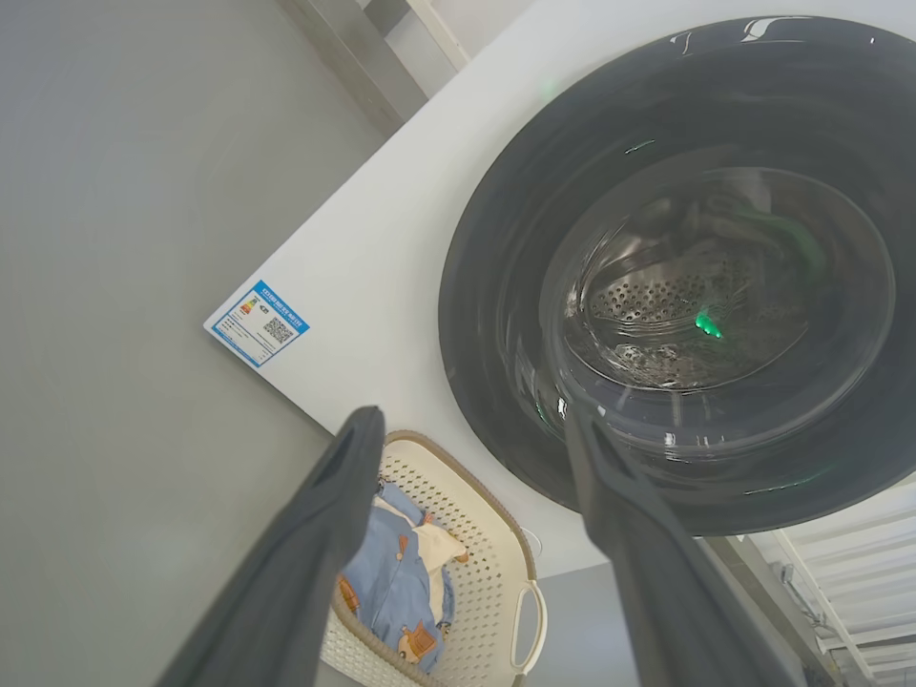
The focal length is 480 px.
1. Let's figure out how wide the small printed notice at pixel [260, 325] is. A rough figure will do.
7 centimeters
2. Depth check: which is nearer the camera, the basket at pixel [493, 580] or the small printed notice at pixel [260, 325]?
the small printed notice
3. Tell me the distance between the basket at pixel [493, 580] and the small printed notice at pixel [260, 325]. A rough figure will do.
42 centimeters
